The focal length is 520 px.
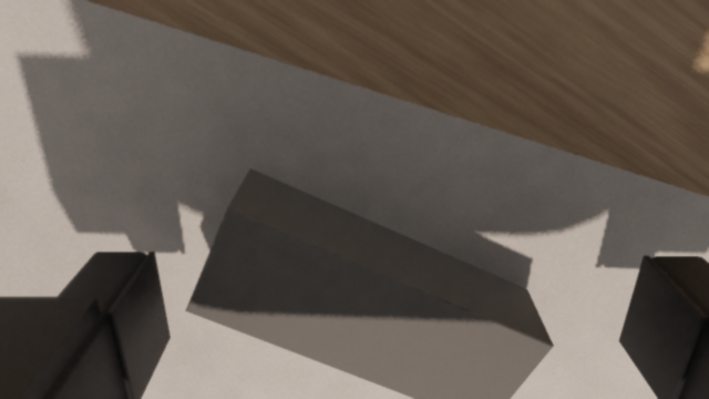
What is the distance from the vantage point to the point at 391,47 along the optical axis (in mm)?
115

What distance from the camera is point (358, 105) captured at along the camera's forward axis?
0.394 ft

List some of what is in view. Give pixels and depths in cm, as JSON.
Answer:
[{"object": "block", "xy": [366, 298], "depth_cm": 11.5}]

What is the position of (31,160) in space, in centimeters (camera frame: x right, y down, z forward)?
(-8.0, -1.0, 12.8)

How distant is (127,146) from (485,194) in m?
0.089

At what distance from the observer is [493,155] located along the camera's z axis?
0.408 feet

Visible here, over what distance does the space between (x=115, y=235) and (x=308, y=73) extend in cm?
6.8

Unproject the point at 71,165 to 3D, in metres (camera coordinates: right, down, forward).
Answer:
(-0.070, -0.008, 0.129)

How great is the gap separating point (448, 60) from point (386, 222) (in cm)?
4.3

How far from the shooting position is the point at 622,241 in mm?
133

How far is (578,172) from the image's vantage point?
0.125 meters

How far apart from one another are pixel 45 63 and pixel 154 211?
4.2 centimetres

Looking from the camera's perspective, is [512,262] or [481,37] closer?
[481,37]

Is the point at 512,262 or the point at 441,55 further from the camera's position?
the point at 512,262

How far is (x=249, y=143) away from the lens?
125mm

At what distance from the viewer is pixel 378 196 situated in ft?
0.426

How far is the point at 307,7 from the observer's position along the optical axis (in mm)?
112
